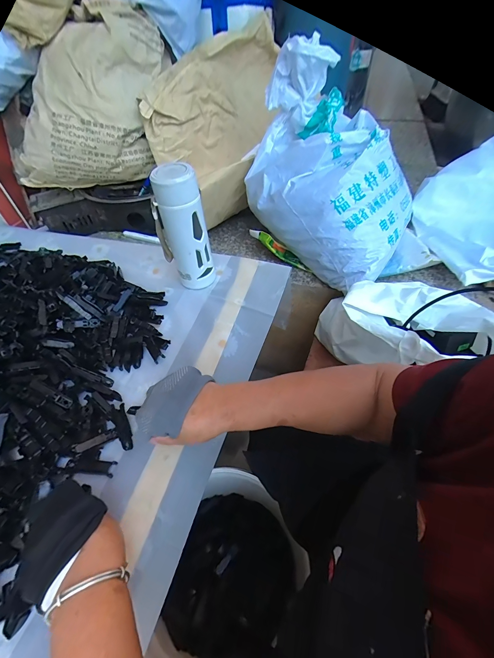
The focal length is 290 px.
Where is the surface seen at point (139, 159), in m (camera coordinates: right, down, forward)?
(-0.271, -0.429, 0.732)

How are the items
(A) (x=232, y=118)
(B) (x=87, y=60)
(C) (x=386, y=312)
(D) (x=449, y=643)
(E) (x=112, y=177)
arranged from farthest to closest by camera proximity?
(A) (x=232, y=118) > (E) (x=112, y=177) > (B) (x=87, y=60) > (C) (x=386, y=312) > (D) (x=449, y=643)

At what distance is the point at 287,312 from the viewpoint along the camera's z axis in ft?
2.48

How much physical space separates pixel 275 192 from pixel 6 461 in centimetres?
64.7

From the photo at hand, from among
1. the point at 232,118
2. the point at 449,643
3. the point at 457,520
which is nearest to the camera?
the point at 449,643

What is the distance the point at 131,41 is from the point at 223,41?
278 mm

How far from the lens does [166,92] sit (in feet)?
2.28

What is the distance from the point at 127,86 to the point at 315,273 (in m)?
0.59

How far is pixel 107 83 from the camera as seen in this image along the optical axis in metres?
0.62

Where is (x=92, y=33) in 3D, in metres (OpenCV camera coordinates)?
(-0.319, -0.611, 0.600)

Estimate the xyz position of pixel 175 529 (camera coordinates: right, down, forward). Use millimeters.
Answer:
(-84, 237, 344)

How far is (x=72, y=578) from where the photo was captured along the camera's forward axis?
0.25 metres

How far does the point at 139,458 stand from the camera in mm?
381

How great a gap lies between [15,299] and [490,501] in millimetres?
607

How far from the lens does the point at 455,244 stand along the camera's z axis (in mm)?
650

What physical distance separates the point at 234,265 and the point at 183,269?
0.382ft

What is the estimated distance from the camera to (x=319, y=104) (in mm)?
651

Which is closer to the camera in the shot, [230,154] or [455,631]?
[455,631]

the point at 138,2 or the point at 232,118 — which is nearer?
the point at 138,2

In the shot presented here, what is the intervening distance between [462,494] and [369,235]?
507mm

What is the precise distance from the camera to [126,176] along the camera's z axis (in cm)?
75.7

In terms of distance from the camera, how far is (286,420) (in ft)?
1.15

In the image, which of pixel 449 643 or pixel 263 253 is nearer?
pixel 449 643
